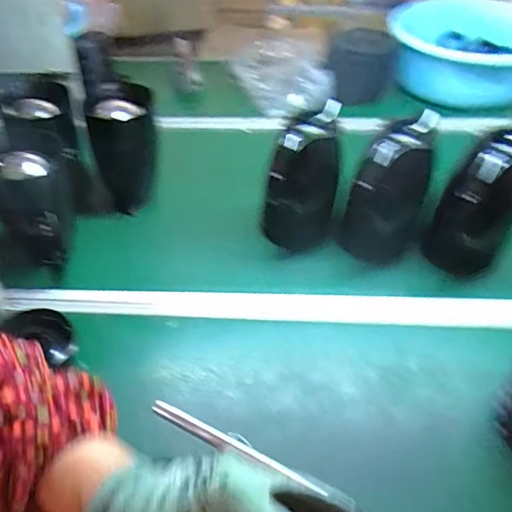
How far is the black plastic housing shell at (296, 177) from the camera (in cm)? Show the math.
Endpoints: (328, 101), (303, 252)
Real size ≈ 25.0 cm
Apparent size = √((328 − 303)² + (252 − 101)²) = 153 px
Focal length ≈ 470 px
Depth = focal length × real size / apparent size = 470 × 25.0 / 153 = 76.8 cm
